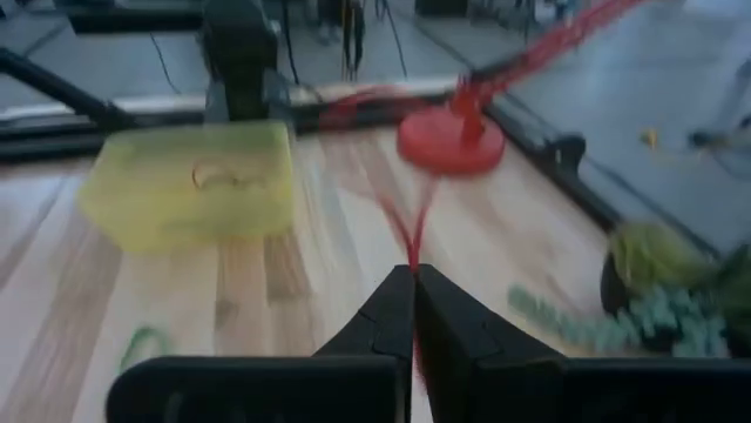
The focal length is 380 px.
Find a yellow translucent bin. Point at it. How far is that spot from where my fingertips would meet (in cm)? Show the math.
Where the fingertips would meet: at (414, 279), depth ≈ 10.9 cm
Yellow translucent bin: at (162, 165), depth ≈ 42.7 cm
Forward = object depth − fingertip depth = 42.7 − 10.9 = 31.8 cm
Right of the fingertips ≈ -25.3 cm
Down from the fingertips ≈ -7.3 cm
Distance = √(forward² + right² + down²) = √(31.8² + (-25.3)² + (-7.3)²) = 41.3 cm
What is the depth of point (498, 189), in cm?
47.1
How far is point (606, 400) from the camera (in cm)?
3.7
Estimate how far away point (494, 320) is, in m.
0.072
